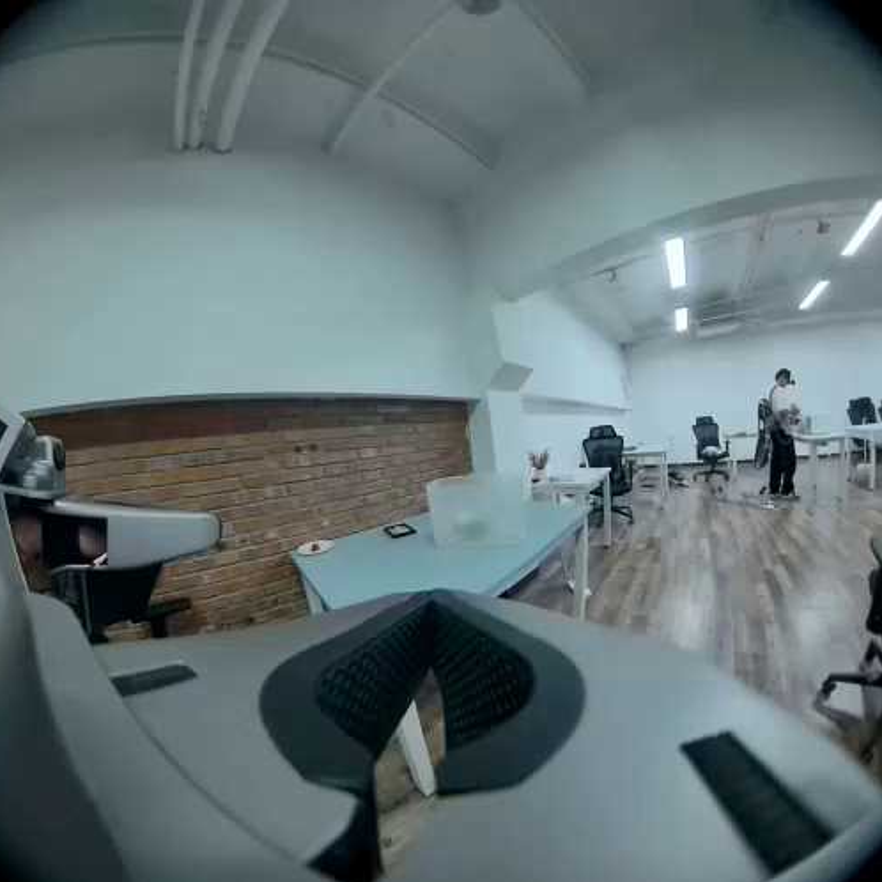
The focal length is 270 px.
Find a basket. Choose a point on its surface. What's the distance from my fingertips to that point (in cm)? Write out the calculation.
Where the fingertips would meet: at (418, 577), depth ≈ 10.7 cm
Basket: at (479, 507), depth ≈ 89.9 cm
Ahead = object depth - fingertip depth = 89.9 - 10.7 = 79.2 cm
Right of the fingertips ≈ 16.0 cm
Down from the fingertips ≈ 13.6 cm
Distance = √(ahead² + right² + down²) = √(79.2² + 16.0² + 13.6²) = 81.9 cm
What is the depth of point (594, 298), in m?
3.199
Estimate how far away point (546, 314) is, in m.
2.551
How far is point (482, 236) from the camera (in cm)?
157.0
